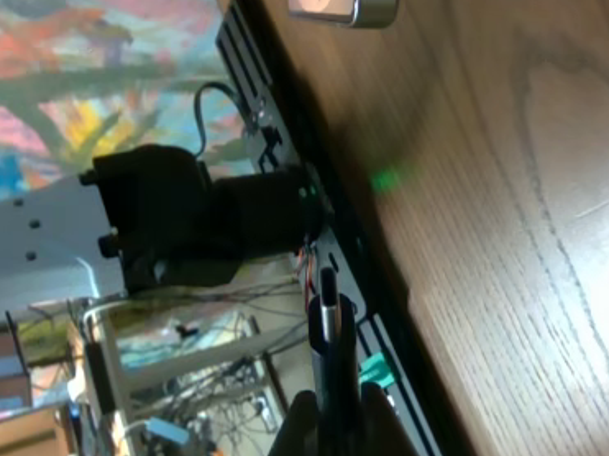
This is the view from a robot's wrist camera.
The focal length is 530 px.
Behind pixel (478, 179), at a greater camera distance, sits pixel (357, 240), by 9.1 cm.
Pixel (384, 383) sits 35.8 cm from the camera.
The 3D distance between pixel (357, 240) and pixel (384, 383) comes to 10.1 cm.
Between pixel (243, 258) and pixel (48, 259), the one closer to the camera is pixel (48, 259).
